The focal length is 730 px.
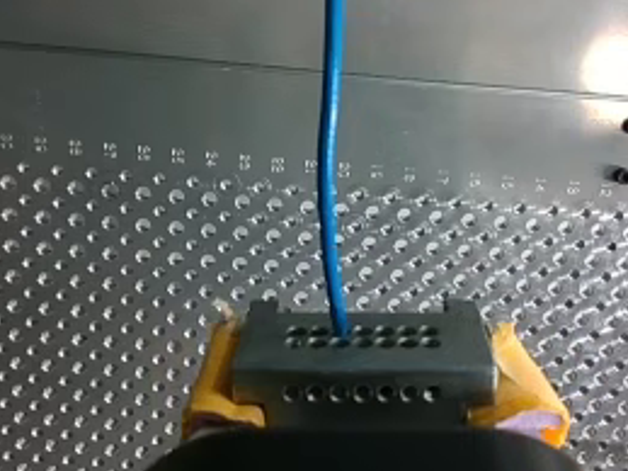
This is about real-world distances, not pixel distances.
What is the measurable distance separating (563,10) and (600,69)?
0.131 feet

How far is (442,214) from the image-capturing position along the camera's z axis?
446 mm

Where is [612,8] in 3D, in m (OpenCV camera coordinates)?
(0.168, -0.127, 0.406)

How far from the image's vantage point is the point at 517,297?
1.505 feet

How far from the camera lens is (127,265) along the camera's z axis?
463mm

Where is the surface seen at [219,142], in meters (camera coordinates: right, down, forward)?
(-0.056, -0.055, 0.438)

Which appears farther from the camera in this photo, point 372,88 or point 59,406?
point 59,406

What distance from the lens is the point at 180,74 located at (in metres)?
0.427

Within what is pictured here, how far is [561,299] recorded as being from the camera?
1.503ft

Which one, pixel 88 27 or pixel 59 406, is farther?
pixel 59 406

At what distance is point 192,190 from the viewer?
44.7 cm

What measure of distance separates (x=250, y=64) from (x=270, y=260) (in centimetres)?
12.0

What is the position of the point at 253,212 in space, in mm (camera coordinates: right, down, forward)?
(-37, -14, 450)

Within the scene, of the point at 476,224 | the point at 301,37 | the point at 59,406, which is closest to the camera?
the point at 301,37

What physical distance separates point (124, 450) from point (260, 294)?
0.148m

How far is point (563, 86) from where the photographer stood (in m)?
0.420

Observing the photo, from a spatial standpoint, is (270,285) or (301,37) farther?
(270,285)

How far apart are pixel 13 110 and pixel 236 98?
130 mm

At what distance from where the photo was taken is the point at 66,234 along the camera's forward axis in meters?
0.459

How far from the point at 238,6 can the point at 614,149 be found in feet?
0.770

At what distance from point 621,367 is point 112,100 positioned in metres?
0.362

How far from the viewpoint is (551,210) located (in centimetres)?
44.5

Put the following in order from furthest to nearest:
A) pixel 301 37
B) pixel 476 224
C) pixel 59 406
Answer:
1. pixel 59 406
2. pixel 476 224
3. pixel 301 37
